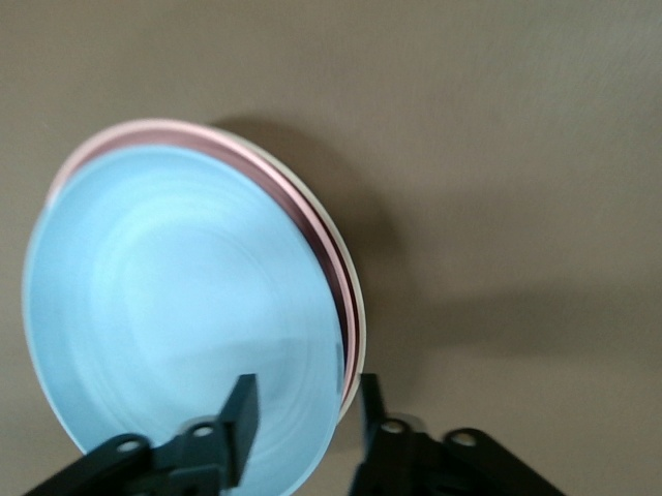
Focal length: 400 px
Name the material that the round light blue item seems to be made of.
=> Probably plastic
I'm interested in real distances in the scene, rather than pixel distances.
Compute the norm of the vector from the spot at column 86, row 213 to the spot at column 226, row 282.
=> 0.075 m
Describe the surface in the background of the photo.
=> A plain brownish-beige surface
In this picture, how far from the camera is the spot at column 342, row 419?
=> 0.218 m
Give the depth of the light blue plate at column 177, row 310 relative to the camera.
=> 0.213 m
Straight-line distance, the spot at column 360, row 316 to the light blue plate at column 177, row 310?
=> 0.100 m
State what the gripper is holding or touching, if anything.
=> The gripper's jaws are open around the edge of the stacked plates, but it isn't clear whether they are touching them.
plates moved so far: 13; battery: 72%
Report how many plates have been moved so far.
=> 13 plates
